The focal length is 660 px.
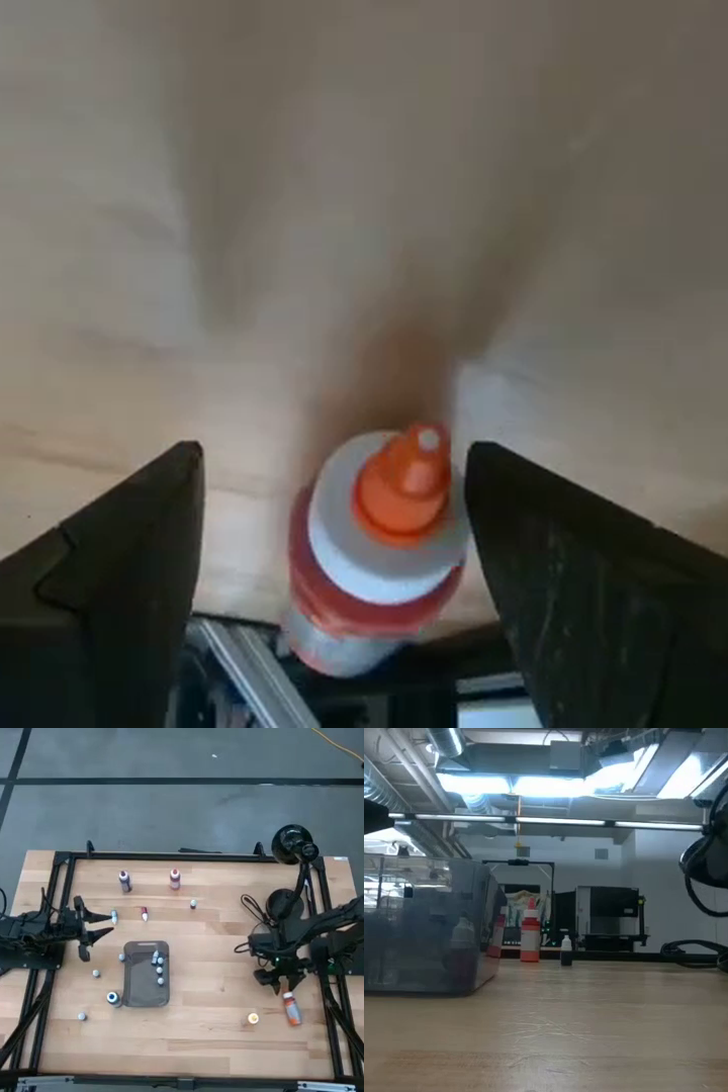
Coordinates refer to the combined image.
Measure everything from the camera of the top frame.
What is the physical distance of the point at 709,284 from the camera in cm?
8.3

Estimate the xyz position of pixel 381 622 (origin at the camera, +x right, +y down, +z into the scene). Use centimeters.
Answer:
(0.3, 4.4, 11.2)

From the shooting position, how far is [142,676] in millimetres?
69

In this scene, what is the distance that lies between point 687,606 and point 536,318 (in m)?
0.040

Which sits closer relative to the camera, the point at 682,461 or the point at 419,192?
the point at 419,192

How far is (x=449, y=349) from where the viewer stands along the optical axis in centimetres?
9.8

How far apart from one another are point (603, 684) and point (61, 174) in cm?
8.4

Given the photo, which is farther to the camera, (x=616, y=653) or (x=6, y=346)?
(x=6, y=346)

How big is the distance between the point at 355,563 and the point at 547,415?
0.133 feet

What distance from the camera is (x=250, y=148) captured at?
0.221 feet

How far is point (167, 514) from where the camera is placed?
75 mm

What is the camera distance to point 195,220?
0.077 metres

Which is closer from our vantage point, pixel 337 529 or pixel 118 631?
pixel 118 631

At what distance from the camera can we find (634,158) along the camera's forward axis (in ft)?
0.222

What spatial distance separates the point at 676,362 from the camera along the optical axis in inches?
3.87

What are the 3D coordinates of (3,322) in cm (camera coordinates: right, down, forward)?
(-5.7, -0.7, 9.7)

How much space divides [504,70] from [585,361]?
5.1 centimetres
